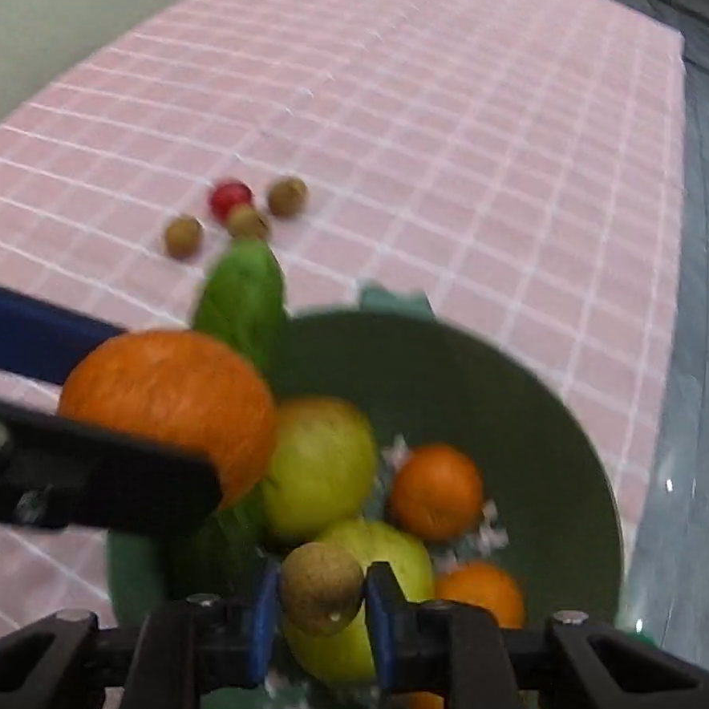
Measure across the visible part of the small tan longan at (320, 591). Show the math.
Real size ≈ 2.3 cm
Edges: (316, 635), (325, 543)
Size in pixels = √((325 - 316)² + (635 - 543)²) = 92 px
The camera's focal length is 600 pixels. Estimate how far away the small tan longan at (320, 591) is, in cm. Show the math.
Depth = focal length · real size / size in pixels = 600 · 2.3 / 92 = 15.0 cm
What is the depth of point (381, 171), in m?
0.418
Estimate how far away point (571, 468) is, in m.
0.238
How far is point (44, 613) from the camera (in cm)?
26.2
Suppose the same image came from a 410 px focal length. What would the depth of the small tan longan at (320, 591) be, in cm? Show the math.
Depth = focal length · real size / size in pixels = 410 · 2.3 / 92 = 10.2 cm
